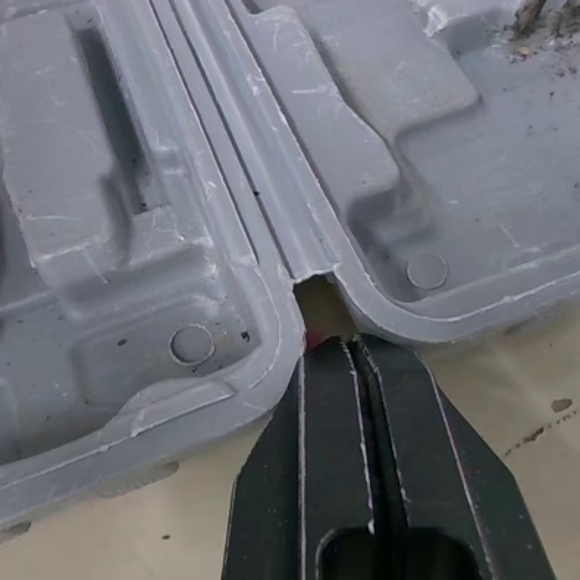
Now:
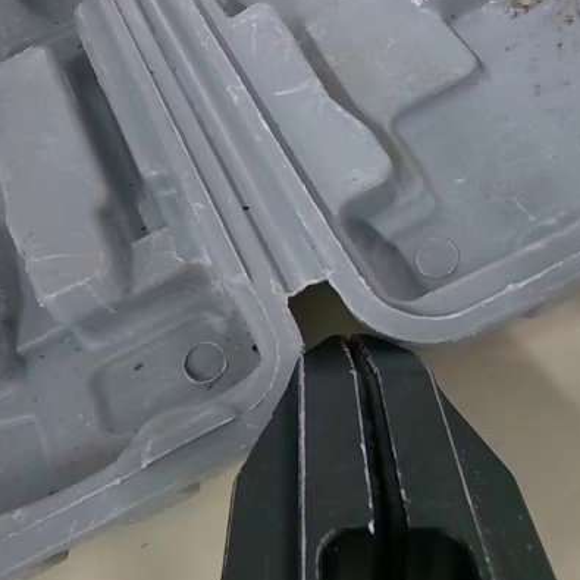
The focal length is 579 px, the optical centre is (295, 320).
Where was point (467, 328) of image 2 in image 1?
moved
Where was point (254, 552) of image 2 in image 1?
on the gripper
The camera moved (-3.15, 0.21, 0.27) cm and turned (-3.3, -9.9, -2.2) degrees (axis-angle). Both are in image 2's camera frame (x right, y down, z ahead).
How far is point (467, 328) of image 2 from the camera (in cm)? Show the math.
Match in image 1: it moved, so can't triangulate
Depth: about 8.4 cm
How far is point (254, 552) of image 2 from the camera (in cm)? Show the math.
Match in image 1: it moves with the camera, so can't triangulate
Depth: about 5.7 cm
